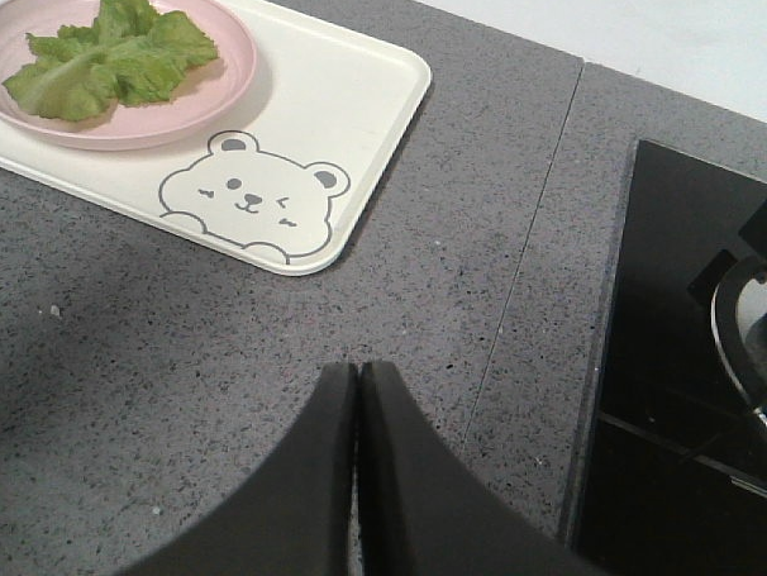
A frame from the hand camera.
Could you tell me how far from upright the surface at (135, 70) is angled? Around 53 deg.
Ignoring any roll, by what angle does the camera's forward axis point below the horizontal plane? Around 51 deg.
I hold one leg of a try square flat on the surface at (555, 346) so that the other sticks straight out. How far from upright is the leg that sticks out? Around 0 deg.
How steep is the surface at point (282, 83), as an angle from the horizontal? Around 0 deg.
